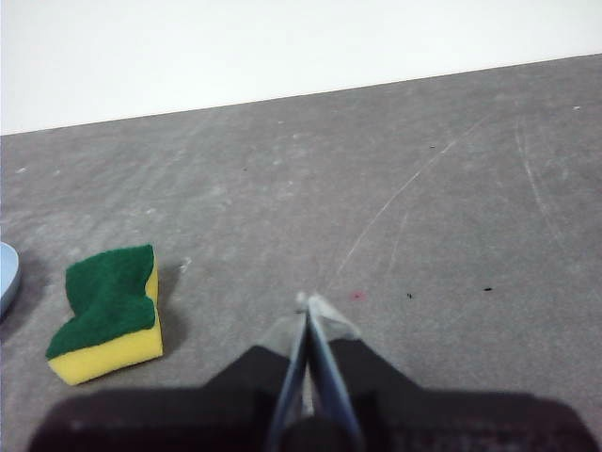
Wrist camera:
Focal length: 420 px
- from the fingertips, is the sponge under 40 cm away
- Yes.
